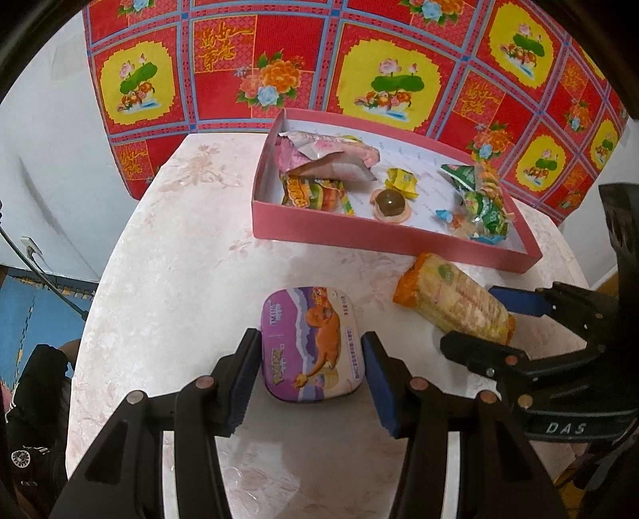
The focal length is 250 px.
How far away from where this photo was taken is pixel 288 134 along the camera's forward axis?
14.9 centimetres

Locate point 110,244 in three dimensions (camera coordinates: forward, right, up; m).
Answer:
(0.418, -0.452, 0.062)

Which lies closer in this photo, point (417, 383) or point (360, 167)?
point (417, 383)

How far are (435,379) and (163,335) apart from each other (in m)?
0.163

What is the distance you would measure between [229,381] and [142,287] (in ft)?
0.319

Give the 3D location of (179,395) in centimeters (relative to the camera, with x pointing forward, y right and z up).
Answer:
(6.7, -4.4, -4.2)

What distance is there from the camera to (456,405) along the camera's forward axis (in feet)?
0.215

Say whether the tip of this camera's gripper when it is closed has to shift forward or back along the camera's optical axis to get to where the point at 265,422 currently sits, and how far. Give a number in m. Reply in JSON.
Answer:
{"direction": "back", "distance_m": 0.027}

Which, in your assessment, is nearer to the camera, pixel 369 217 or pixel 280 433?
pixel 280 433

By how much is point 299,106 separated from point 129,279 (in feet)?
0.777

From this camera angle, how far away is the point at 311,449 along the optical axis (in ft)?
0.326

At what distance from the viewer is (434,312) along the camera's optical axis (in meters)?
0.136

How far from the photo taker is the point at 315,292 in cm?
12.8

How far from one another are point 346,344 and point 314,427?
4.7 centimetres

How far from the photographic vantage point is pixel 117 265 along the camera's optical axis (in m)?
0.133

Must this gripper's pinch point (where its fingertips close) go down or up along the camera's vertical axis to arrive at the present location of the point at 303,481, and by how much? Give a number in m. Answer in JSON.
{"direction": "down", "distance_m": 0.070}

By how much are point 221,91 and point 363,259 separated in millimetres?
233

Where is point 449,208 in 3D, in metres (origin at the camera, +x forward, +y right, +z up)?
(0.218, 0.146, 0.066)

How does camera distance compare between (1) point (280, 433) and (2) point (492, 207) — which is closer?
(1) point (280, 433)

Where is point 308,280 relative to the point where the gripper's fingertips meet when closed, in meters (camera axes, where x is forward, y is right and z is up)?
(0.021, 0.000, 0.029)

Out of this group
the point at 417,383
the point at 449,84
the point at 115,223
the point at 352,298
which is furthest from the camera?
the point at 115,223

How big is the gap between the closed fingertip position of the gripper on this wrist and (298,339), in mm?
20

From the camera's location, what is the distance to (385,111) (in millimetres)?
226

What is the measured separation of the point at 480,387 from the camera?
4.89 inches

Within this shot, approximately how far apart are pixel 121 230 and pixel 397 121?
1.686 feet

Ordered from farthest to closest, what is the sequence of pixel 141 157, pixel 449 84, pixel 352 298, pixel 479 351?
pixel 141 157
pixel 449 84
pixel 352 298
pixel 479 351

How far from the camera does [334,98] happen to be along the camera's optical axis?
217mm
